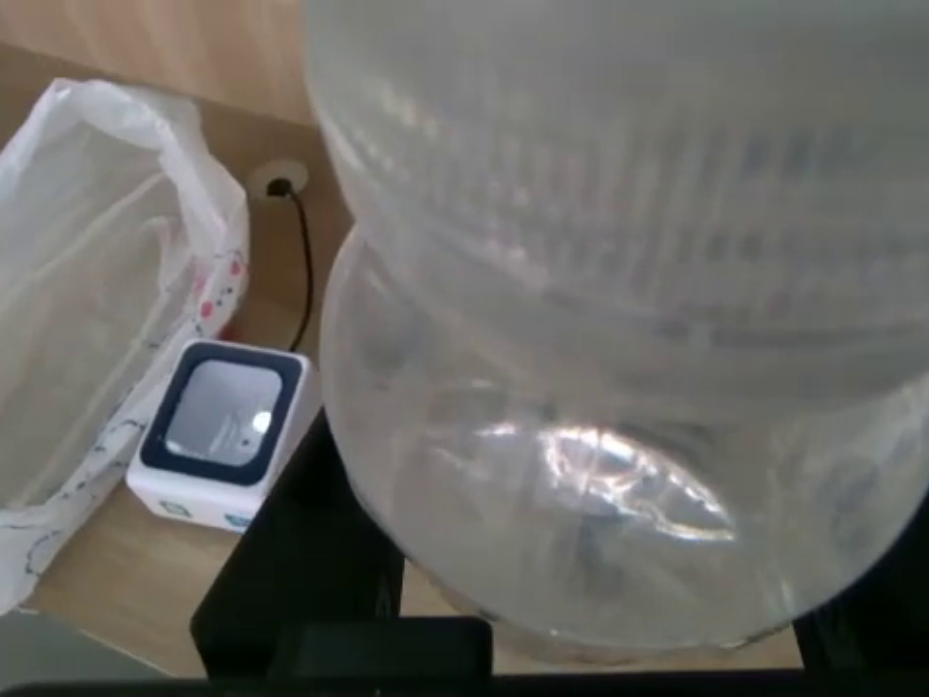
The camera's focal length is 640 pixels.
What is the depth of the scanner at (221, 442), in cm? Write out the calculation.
Physical size ≈ 12.7 cm
Opposite edges: (186, 519), (263, 350)
Size in pixels = √((263 - 186)² + (519 - 350)²) = 186 px
Distance = focal length × physical size / size in pixels = 640 × 12.7 / 186 = 43.7 cm
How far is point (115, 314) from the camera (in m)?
0.534
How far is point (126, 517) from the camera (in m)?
0.453
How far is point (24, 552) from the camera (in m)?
0.404
